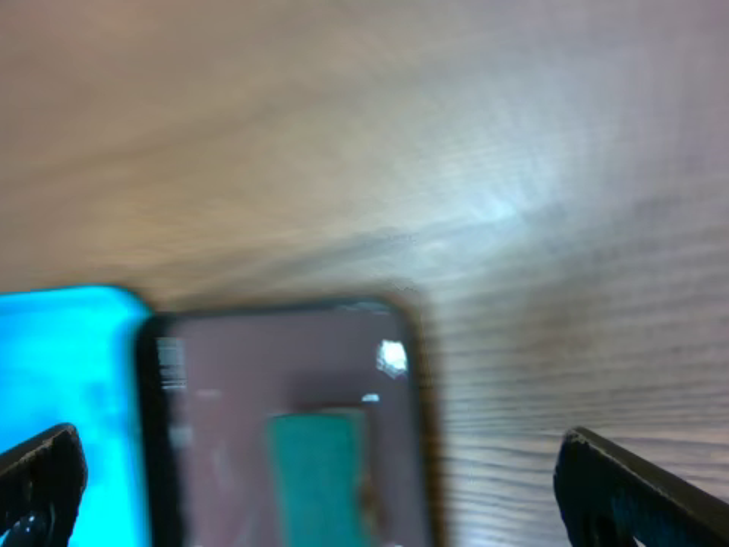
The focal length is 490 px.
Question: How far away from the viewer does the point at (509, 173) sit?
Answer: Approximately 290 millimeters.

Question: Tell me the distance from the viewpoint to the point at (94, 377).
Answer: Maybe 371 millimeters.

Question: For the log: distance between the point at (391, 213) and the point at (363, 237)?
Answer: My estimate is 23 millimeters.

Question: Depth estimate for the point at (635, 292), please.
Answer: Estimated at 273 millimeters.

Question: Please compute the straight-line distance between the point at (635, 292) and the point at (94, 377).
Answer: I get 376 millimeters.

